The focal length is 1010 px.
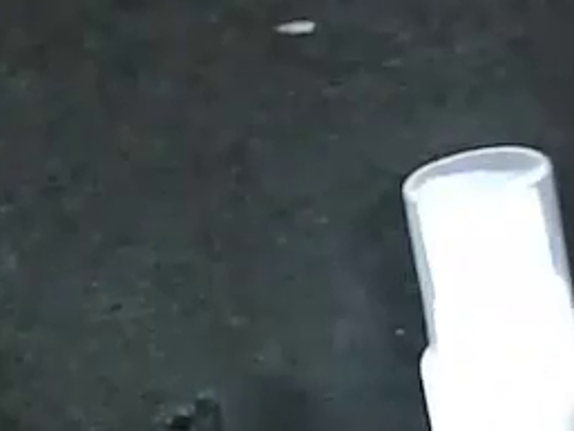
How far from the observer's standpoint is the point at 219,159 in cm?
13.4

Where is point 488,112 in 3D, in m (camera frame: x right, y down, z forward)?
(0.026, -0.013, 0.132)

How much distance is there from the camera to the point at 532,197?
0.125 m

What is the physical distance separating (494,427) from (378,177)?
3.6 cm

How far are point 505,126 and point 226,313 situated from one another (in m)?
0.045

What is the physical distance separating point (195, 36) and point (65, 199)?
0.091 ft

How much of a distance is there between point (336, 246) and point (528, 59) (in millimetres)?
35

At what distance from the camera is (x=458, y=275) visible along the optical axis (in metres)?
0.128

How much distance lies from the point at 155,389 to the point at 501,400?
0.161ft

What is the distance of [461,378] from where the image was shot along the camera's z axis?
0.130 meters

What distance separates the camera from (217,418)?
5.02 inches

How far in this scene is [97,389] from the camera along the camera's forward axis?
14.4 centimetres

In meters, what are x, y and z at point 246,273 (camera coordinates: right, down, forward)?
(-0.006, 0.008, 0.139)

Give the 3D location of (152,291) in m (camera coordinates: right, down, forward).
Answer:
(-0.018, 0.010, 0.139)

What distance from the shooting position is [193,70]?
13.0cm

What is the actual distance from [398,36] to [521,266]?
33 millimetres

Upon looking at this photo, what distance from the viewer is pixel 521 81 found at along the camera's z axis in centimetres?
13.1

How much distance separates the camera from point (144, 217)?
0.447 ft
